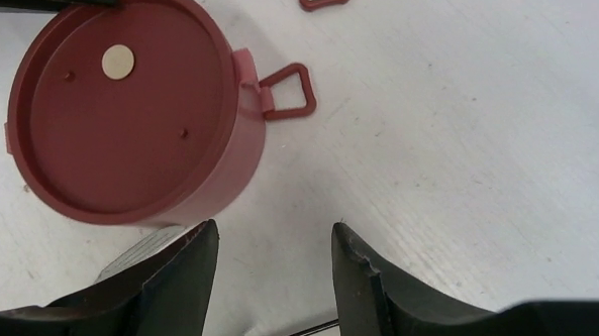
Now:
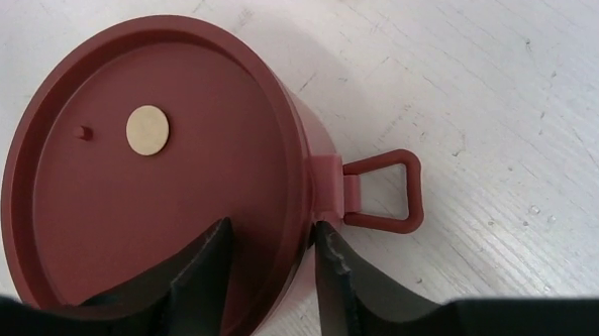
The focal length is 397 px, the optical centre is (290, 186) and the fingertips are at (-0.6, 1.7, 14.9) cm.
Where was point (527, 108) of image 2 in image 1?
[426, 108]
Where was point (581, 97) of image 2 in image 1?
[459, 104]
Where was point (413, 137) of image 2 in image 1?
[349, 121]
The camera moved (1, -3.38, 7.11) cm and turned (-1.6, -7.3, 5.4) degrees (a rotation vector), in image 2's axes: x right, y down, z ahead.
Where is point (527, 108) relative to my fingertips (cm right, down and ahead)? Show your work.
Same point in image 1: (426, 108)
Lens distortion: small
With the camera's turn undone = (426, 108) rotated by (1.6, 7.3, -5.4) degrees = (477, 76)
Shift in x = 477 − 527 = -50 px
Pixels from centre = 477 − 290 = 187 px
Depth = (focal length × move right − pixels from centre × move ahead) ÷ shift = (397 × 1 − 187 × 7.11) ÷ (-50) = (397 − 1329.57) ÷ (-50) = -932.57 ÷ (-50) = 18.7 cm
Right of the camera = (x − centre x) × depth ÷ focal length = (527 − 290) × 18.7 ÷ 397 = 11.2 cm
Down from the camera = (y − centre y) × depth ÷ focal length = (108 − 186) × 18.7 ÷ 397 = -3.7 cm
Offset = (right, down, depth) − fingertips = (11.2, -3.7, 18.7) − (-0.6, 1.7, 14.9) = (11.8, -5.4, 3.8) cm
Between the fingers? no
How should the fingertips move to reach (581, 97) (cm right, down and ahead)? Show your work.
Same point in image 1: (459, 104)
Lens distortion: small
With the camera's turn undone = (459, 104) rotated by (1.6, 7.3, -5.4) degrees = (514, 67)
Shift in x = 514 − 581 = -67 px
Pixels from centre = 514 − 290 = 224 px
Depth = (focal length × move right − pixels from centre × move ahead) ÷ shift = (397 × 1 − 224 × 7.11) ÷ (-67) = (397 − 1592.64) ÷ (-67) = -1195.64 ÷ (-67) = 17.8 cm
Right of the camera ≈ 13.3 cm
Down from the camera ≈ -4.1 cm
Offset = (right, down, depth) − fingertips = (13.3, -4.1, 17.8) − (-0.6, 1.7, 14.9) = (13.9, -5.8, 2.9) cm
Between the fingers? no
